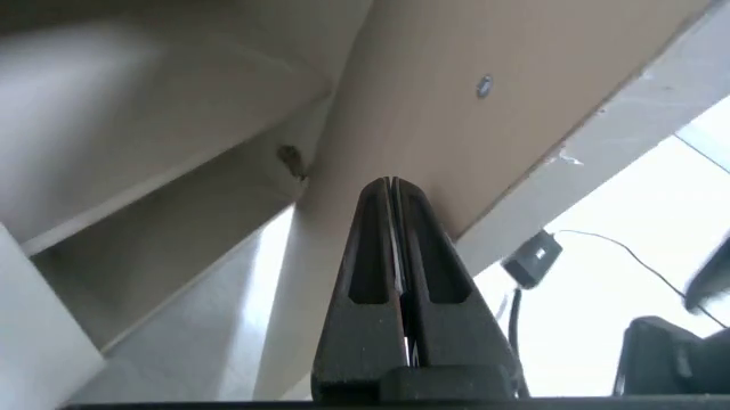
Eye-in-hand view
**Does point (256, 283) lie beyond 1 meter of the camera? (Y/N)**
N

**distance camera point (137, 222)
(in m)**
0.545 meters

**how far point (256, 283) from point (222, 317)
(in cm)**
8.5 centimeters

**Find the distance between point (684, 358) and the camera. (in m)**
0.376 meters

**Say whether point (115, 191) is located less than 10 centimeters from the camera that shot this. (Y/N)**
N

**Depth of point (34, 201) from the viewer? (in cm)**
26.2 centimeters

